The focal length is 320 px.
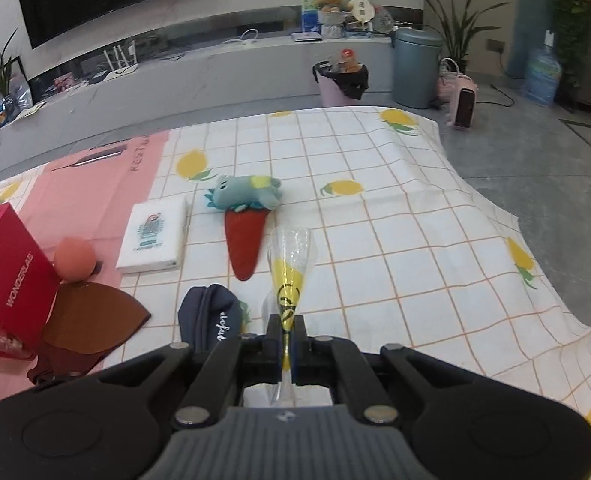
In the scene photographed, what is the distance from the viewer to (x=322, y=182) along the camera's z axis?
0.381m

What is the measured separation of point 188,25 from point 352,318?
182.0 cm

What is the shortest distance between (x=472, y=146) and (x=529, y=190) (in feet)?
1.052

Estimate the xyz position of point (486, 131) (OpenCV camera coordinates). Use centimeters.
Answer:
(91.8, -52.4, 128.8)

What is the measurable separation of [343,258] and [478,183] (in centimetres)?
97.5

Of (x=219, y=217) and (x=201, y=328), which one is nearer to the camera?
(x=201, y=328)

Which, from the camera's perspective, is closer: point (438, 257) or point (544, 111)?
point (438, 257)

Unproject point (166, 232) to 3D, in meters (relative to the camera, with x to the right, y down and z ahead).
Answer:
(-0.135, -0.009, 0.319)

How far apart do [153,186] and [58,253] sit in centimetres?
16.8

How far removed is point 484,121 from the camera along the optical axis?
1.362 m

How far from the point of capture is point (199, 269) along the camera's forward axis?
30.0cm

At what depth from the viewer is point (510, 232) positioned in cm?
33.7

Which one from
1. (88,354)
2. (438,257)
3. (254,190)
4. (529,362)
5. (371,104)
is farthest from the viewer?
(371,104)

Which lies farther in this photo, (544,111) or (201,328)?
(544,111)

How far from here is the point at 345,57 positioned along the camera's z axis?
3.905ft

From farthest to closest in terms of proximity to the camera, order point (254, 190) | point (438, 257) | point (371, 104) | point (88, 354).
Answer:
point (371, 104) > point (254, 190) > point (438, 257) > point (88, 354)

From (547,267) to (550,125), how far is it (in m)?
1.290

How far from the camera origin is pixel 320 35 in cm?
143.8

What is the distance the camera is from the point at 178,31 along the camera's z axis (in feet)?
4.682

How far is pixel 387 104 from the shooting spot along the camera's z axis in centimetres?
146.3

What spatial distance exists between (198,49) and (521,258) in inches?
69.01

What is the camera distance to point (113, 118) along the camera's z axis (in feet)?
4.866

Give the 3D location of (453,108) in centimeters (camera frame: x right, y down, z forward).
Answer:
(71.1, -59.2, 123.8)
